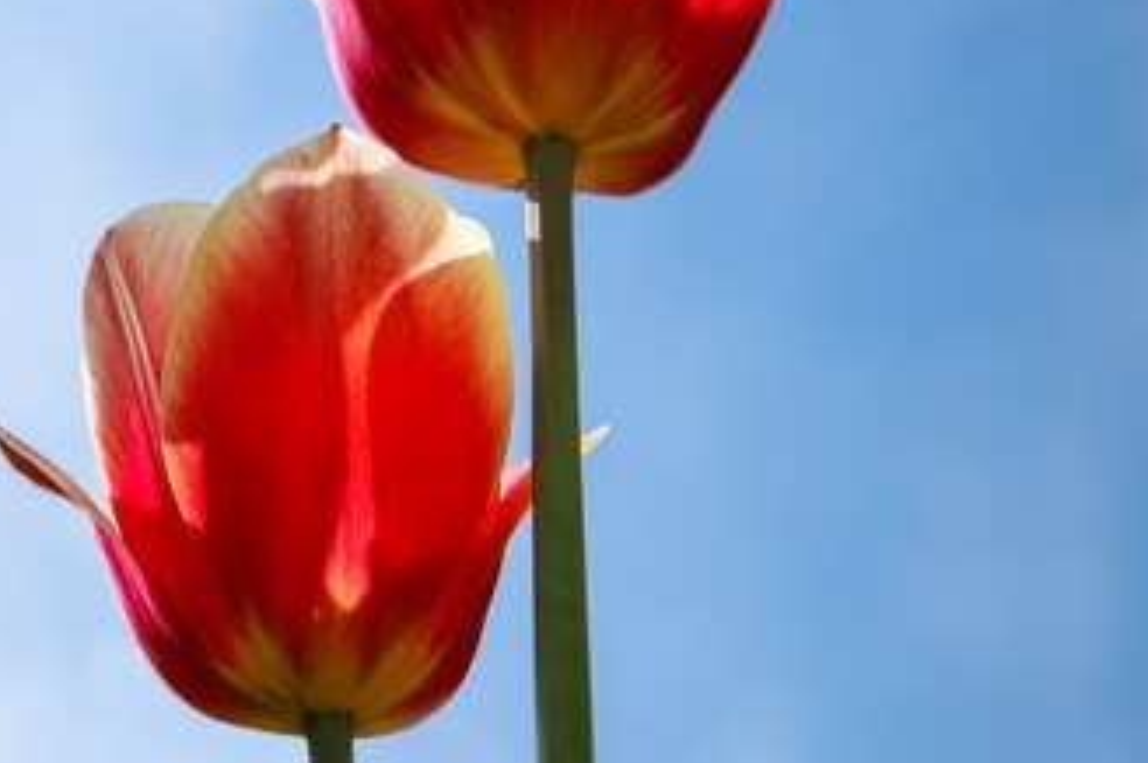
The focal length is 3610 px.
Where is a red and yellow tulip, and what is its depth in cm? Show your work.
Position in the image: (302, 439)
Opposite edges: (288, 152), (302, 726)
Size in pixels = √((302 − 288)² + (726 − 152)²) = 574 px
True size ≈ 6.2 cm
Distance = focal length × true size ÷ size in pixels = 3610 × 6.2 ÷ 574 = 39.0 cm
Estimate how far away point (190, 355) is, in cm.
39.3
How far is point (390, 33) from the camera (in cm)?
39.7
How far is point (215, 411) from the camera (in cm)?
39.1
